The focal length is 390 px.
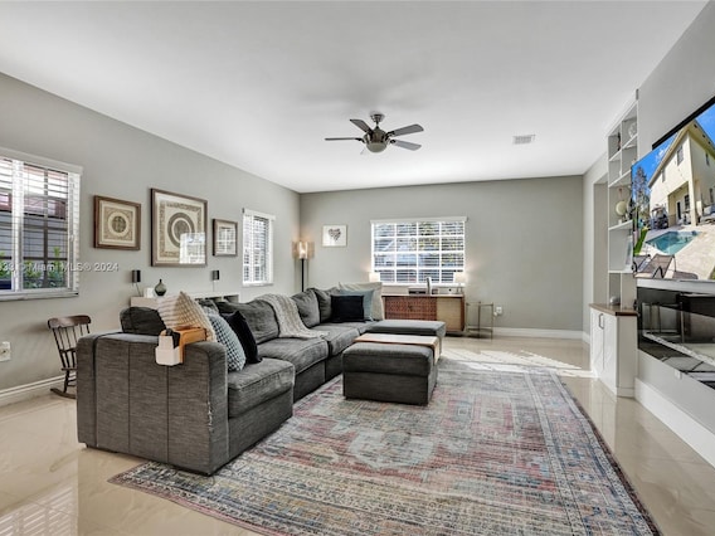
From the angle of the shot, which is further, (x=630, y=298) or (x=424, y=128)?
(x=424, y=128)

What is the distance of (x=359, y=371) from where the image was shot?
342 centimetres

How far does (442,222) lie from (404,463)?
568 centimetres

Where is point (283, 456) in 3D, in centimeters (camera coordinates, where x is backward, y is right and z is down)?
(-241, -45, 116)

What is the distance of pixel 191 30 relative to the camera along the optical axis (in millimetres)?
2706

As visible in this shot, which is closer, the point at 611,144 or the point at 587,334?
the point at 611,144

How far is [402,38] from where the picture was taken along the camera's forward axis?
2.78m

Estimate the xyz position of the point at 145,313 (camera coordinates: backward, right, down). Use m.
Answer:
(-2.57, -1.39, 0.30)

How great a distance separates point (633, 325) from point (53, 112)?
5.76 m

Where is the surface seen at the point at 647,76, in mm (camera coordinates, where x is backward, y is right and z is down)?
(-3269, 2445, -1618)

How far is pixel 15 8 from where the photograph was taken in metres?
2.49

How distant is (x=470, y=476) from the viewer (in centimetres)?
217

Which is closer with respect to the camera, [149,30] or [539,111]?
[149,30]

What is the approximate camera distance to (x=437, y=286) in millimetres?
7381

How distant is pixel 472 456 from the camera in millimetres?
2410

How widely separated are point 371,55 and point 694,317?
2855 millimetres

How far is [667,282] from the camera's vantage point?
2827mm

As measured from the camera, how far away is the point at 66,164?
378 cm

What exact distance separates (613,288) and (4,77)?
6.17 metres

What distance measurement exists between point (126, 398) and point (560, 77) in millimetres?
4074

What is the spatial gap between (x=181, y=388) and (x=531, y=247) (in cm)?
628

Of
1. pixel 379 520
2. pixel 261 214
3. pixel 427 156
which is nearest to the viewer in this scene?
pixel 379 520

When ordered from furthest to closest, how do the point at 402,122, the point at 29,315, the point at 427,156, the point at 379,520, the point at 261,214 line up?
the point at 261,214
the point at 427,156
the point at 402,122
the point at 29,315
the point at 379,520
